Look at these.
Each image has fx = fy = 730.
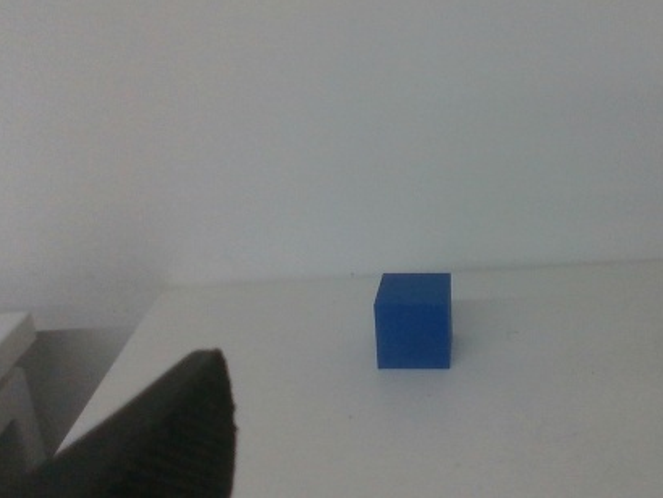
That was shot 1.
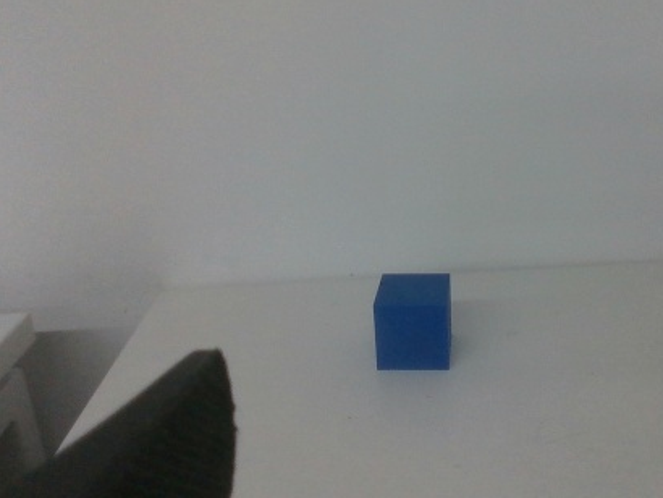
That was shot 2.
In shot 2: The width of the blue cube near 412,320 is 52 millimetres.
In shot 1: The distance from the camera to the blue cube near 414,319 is 501 millimetres.
